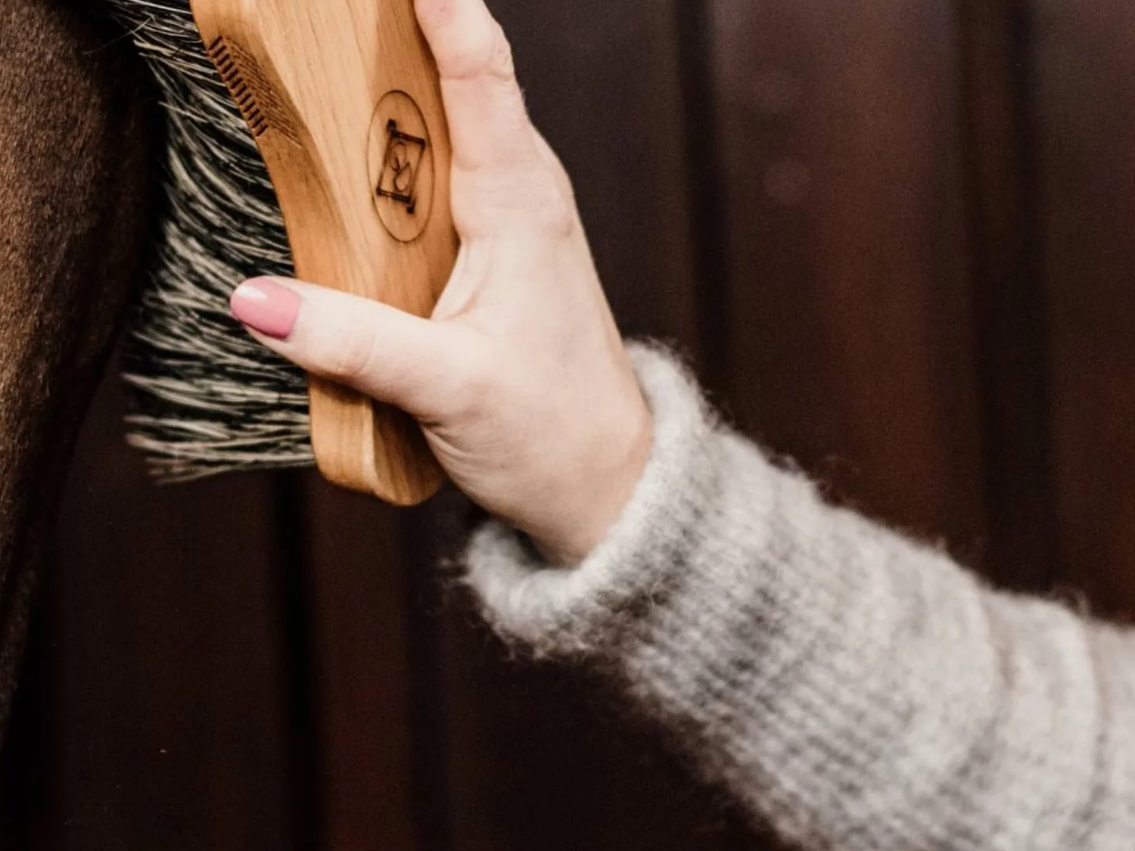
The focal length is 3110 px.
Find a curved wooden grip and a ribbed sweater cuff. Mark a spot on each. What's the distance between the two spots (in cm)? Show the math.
Curved wooden grip: pixel (332, 124), depth ≈ 76.8 cm
Ribbed sweater cuff: pixel (628, 542), depth ≈ 84.7 cm
Gap in the image plane ≈ 14.3 cm
Depth gap = 84.7 - 76.8 = 7.9 cm
Total distance = √(gap in the image plane² + depth gap²) = √(14.3² + 7.9²) = 16.3 cm
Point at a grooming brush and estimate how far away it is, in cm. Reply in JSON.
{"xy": [252, 127], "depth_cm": 77.1}
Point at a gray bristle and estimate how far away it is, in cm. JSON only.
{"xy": [210, 150], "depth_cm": 81.1}
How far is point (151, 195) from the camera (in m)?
0.826
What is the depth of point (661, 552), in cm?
85.1
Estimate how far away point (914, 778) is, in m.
0.915
